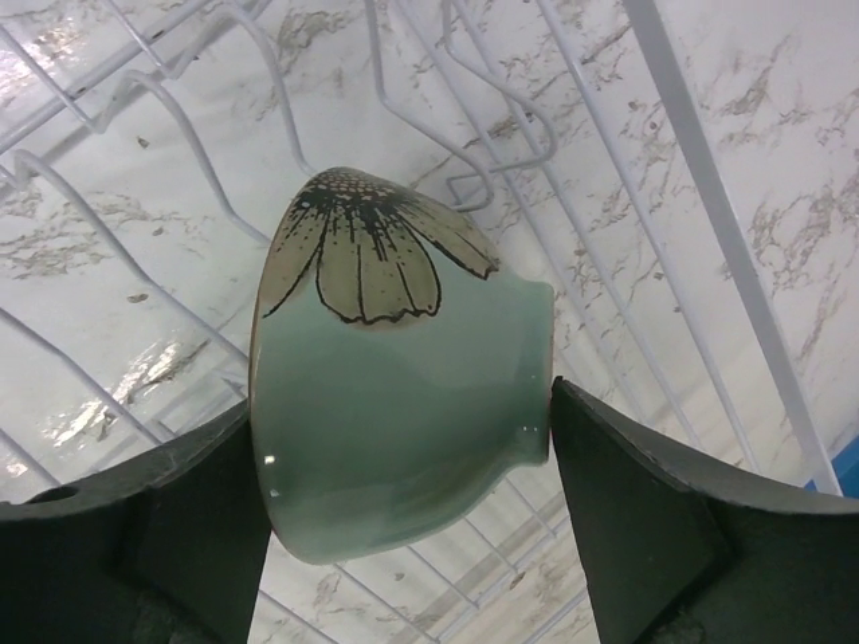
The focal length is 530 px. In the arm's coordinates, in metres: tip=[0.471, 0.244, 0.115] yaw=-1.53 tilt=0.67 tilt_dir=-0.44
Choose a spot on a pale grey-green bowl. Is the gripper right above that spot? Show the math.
Pale grey-green bowl: pixel (404, 444)
Where the gripper would land: (420, 396)
Gap right in the picture ≈ -0.015 m
Gap up in the picture ≈ 0.004 m
Picture right, in the arm's axes = (cos(yaw), sin(yaw)) = (cos(-1.53), sin(-1.53)) = (0.041, -0.999)
Picture up, in the arm's axes = (-sin(yaw), cos(yaw)) = (0.999, 0.041)
Move = gap right × picture right + gap up × picture up = -0.015 × (0.041, -0.999) + 0.004 × (0.999, 0.041) = (0.003, 0.015) m
Goal = tip + move = (0.471, 0.244) + (0.003, 0.015) = (0.474, 0.259) m
Length of the move = √(0.003² + 0.015²) = 0.015 m
Lined up (within 0.02 m)? 0.015 < 0.02, so yes
